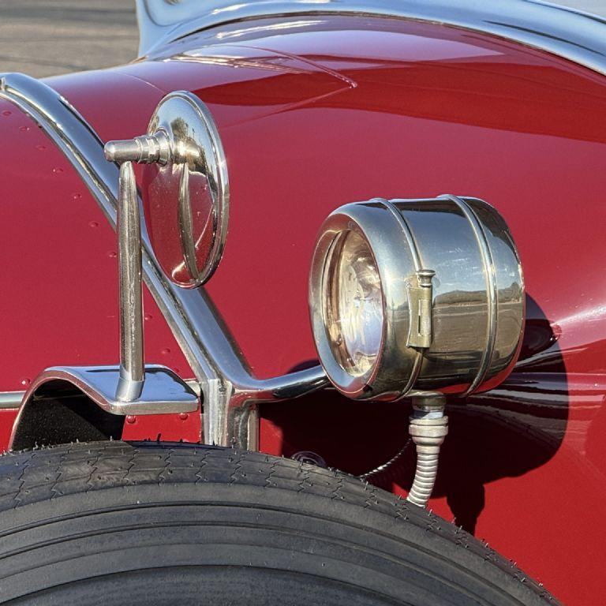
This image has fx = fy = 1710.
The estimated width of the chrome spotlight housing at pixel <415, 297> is 14.4 cm.
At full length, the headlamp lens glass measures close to 10.0 cm.
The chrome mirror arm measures 1.5 cm across.
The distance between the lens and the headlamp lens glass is 119.2 cm.
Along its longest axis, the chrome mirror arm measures 16.1 cm.
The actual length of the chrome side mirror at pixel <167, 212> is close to 21.0 cm.
